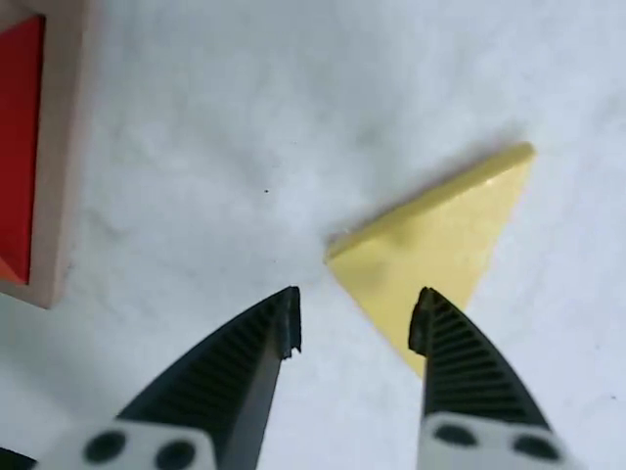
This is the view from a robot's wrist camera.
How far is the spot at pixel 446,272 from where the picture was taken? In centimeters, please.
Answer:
15.4 centimeters
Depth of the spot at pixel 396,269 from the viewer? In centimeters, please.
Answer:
15.6 centimeters
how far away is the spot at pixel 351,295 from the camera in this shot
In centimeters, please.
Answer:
16.5 centimeters
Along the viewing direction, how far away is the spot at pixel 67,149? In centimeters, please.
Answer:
15.1 centimeters
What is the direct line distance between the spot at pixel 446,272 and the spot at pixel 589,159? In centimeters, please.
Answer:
5.5 centimeters
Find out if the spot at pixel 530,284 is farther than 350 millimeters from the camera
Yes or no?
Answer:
no
